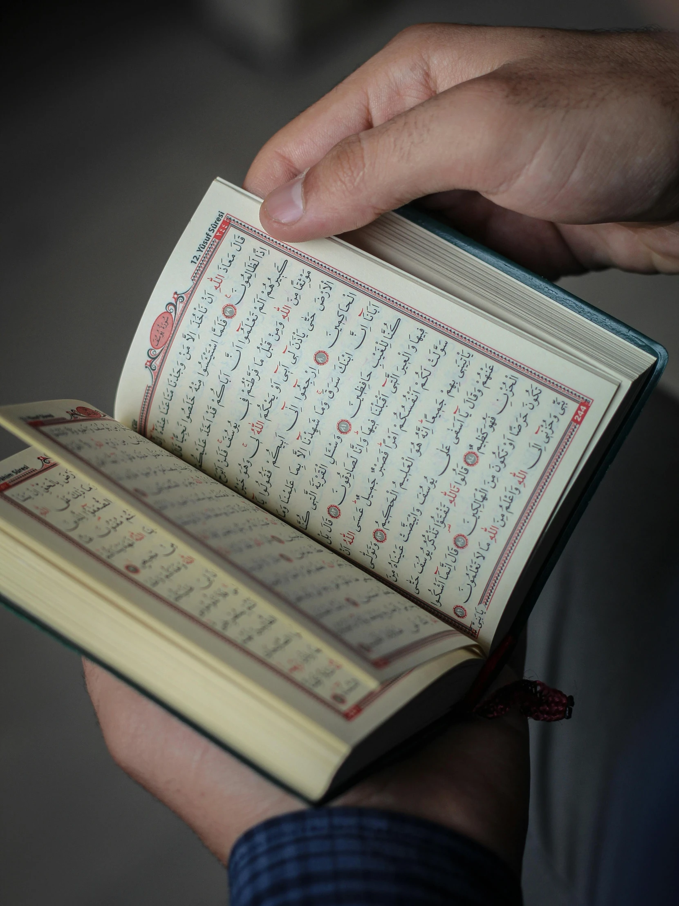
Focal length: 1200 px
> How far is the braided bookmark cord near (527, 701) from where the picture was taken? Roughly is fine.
around 34 centimetres
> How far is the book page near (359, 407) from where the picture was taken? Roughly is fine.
around 33 centimetres
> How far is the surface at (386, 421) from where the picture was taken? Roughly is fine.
around 33 centimetres
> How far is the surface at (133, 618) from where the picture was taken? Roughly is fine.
around 29 centimetres
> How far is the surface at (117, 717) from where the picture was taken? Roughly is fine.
around 34 centimetres
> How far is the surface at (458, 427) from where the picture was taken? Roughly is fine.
around 33 centimetres
